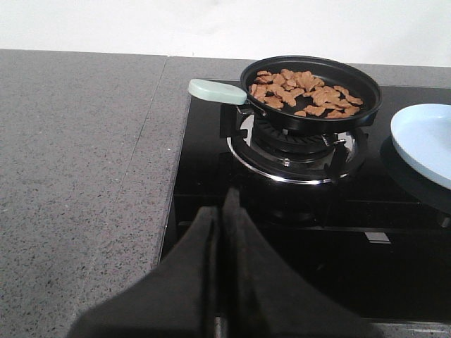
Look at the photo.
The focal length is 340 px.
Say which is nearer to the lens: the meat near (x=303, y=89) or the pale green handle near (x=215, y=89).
The pale green handle is closest.
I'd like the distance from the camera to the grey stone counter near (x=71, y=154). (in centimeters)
It's roughly 43.5 cm from the lens.
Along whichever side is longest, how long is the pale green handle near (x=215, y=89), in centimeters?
Somewhere around 6.0 cm.
